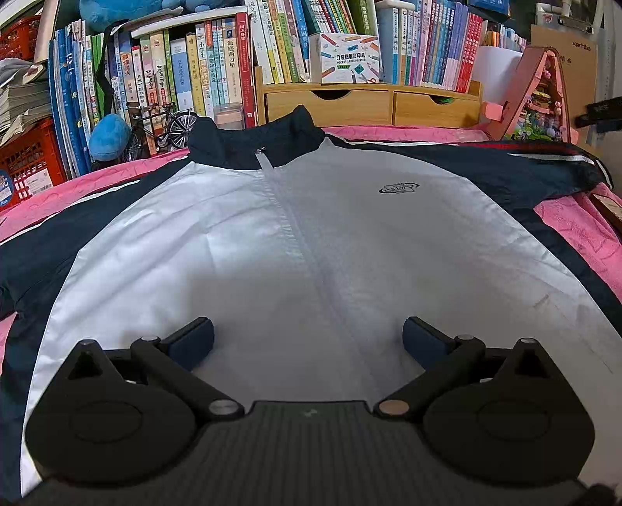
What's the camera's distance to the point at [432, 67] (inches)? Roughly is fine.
Maybe 19 in.

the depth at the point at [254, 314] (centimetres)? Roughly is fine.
Looks like 15 cm.

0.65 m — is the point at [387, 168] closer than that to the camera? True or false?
True.

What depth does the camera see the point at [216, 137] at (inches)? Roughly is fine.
That's 13 in.

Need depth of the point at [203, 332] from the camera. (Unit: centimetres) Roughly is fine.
The depth is 12 cm.

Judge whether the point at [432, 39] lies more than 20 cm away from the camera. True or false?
True.

